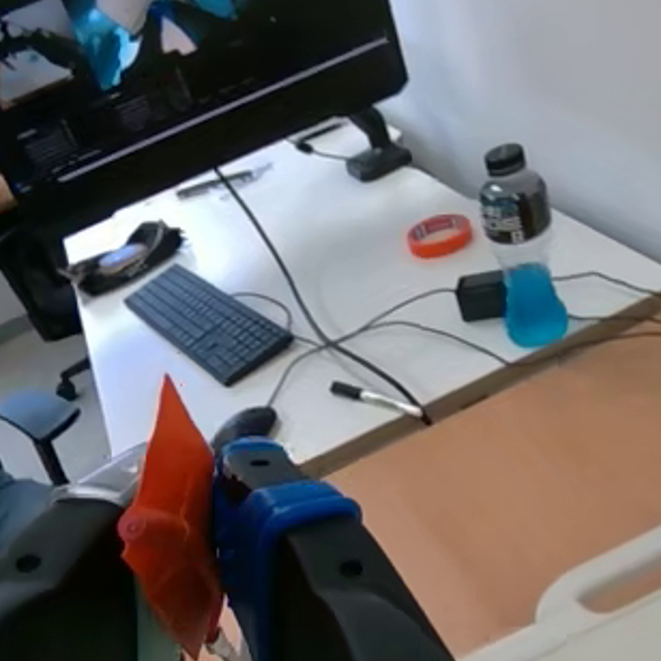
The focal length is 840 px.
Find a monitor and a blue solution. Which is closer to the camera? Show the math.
Monitor: at (119, 67), depth ≈ 114.6 cm
Blue solution: at (537, 320), depth ≈ 93.6 cm
Comparison: 93.6 < 114.6
Closer: blue solution
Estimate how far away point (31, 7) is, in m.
1.085
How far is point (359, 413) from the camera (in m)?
0.955
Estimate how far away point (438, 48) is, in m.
1.322
